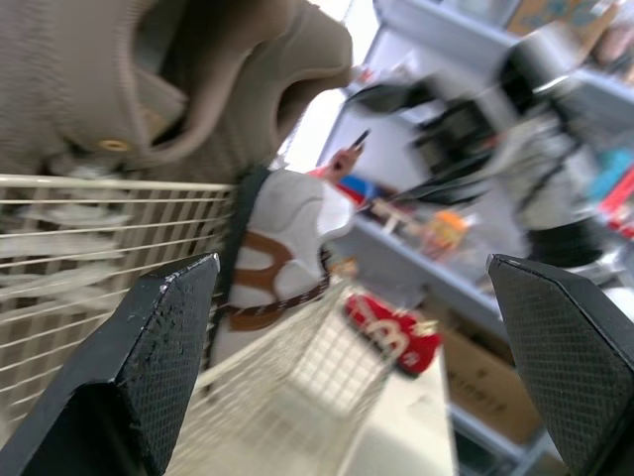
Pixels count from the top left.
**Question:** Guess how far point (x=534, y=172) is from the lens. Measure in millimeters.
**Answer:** 331 mm

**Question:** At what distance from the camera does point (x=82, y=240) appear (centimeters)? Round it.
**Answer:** 16 cm

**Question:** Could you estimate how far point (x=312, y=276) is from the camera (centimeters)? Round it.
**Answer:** 22 cm

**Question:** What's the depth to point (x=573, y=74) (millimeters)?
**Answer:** 288 mm

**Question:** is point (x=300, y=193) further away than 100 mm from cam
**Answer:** yes

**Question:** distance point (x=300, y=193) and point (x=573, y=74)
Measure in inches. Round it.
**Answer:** 9 in

